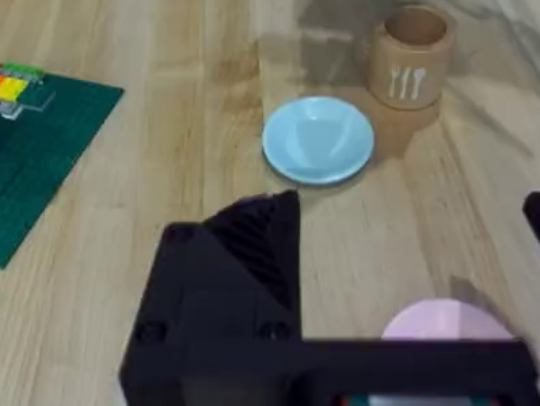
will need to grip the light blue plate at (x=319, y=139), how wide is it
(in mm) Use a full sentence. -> The light blue plate at (x=319, y=139) is approximately 80 mm in width.
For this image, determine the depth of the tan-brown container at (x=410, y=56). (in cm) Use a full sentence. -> The estimated depth of the tan-brown container at (x=410, y=56) from the camera is 33.9 cm.
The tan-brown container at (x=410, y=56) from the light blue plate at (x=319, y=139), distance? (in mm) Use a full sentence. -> The 3D distance between the tan-brown container at (x=410, y=56) and the light blue plate at (x=319, y=139) comes to 86 mm.
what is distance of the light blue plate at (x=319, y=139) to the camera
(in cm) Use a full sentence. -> From where the picture was taken, the light blue plate at (x=319, y=139) is about 36.0 cm away.
